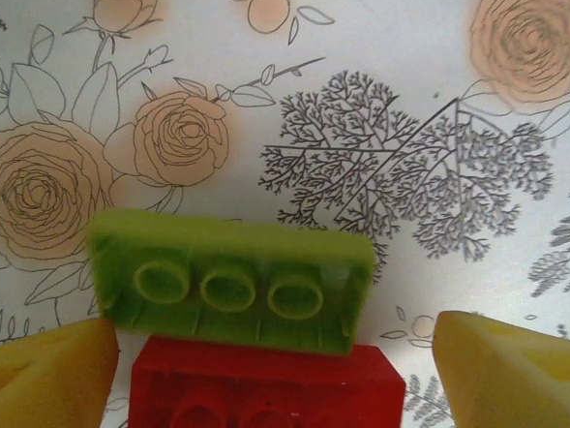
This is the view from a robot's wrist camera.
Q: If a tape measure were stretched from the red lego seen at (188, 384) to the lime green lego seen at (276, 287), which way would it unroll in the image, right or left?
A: right
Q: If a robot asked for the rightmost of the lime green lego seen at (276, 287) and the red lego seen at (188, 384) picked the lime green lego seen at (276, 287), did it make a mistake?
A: no
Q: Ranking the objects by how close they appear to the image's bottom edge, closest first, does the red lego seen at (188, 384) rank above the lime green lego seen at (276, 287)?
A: yes
